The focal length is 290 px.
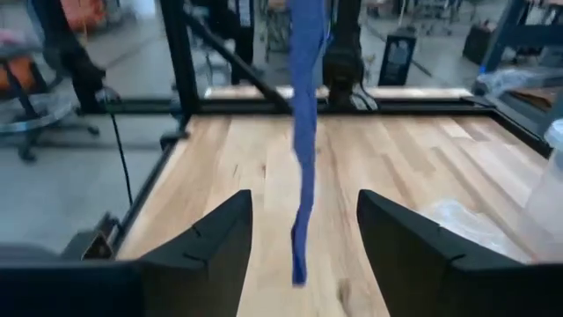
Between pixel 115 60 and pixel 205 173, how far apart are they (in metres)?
3.541

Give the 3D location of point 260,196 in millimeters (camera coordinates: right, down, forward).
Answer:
(-30, 64, 455)

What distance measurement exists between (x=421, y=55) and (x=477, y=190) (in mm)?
3680

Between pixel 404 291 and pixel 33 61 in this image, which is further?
pixel 33 61

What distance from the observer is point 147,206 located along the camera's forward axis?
435 mm

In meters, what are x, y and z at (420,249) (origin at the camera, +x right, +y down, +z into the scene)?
(0.033, 0.022, 0.067)

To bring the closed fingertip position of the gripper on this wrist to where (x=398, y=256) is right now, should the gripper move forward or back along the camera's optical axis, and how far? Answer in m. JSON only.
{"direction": "back", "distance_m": 0.032}

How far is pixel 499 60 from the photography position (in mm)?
1737

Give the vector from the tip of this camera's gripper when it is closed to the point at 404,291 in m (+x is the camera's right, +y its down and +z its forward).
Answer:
(0.022, 0.017, -0.034)

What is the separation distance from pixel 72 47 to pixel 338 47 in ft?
1.864

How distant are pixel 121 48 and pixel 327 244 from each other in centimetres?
425.9

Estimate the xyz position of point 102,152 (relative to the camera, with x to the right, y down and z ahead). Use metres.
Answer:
(-1.113, -0.023, 1.778)

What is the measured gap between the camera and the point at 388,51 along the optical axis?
245.3 cm

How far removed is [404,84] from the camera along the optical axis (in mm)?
2557

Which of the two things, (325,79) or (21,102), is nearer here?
(325,79)

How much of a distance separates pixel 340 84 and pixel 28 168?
1.885 meters

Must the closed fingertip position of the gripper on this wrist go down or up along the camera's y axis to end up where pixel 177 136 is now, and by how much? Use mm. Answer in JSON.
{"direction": "up", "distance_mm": 60}

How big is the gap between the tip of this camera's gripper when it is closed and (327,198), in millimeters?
351

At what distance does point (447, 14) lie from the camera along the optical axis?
442.9 cm

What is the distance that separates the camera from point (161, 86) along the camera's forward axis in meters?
2.633

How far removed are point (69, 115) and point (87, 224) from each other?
121.7 cm

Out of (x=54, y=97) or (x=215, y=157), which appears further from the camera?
(x=54, y=97)

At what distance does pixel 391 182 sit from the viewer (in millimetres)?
483

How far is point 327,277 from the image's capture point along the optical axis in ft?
1.106

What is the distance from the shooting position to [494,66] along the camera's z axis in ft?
5.777

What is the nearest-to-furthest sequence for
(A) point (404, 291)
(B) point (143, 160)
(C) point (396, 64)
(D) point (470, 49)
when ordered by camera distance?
(A) point (404, 291) → (B) point (143, 160) → (C) point (396, 64) → (D) point (470, 49)

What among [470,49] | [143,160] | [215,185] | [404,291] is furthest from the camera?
[470,49]
